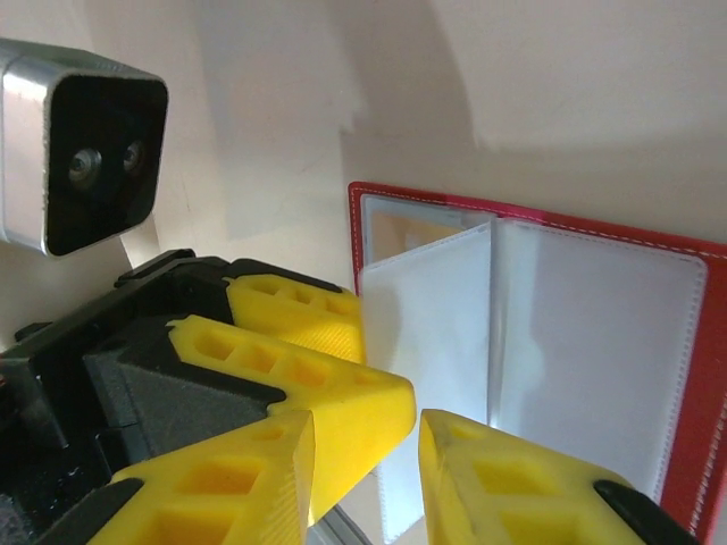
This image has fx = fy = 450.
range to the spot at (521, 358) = 0.148 m
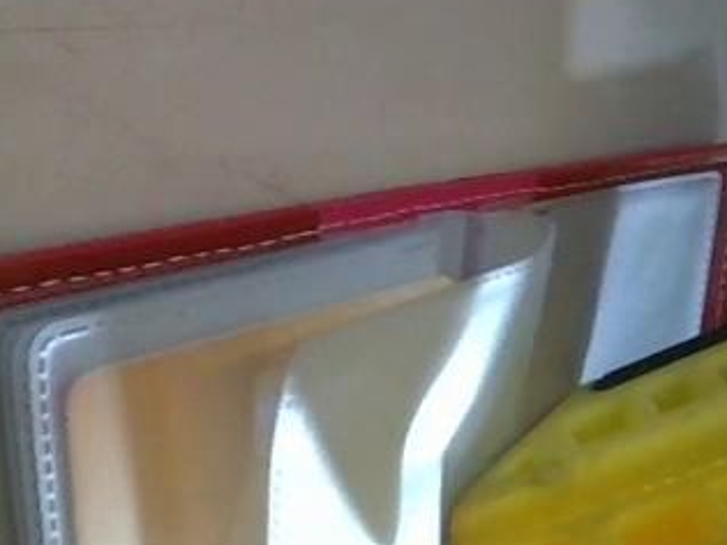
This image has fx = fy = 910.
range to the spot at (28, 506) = 0.086 m
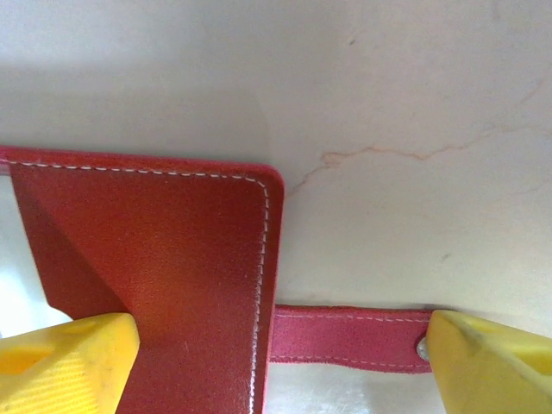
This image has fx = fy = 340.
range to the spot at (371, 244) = 0.084 m
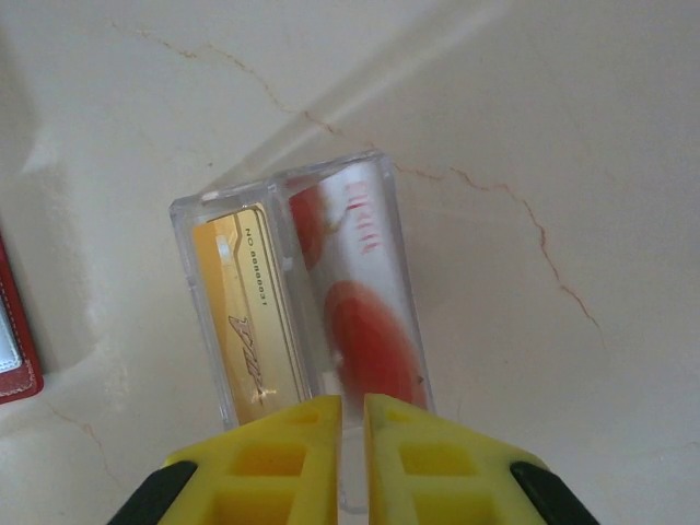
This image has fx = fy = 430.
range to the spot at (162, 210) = 0.174 m
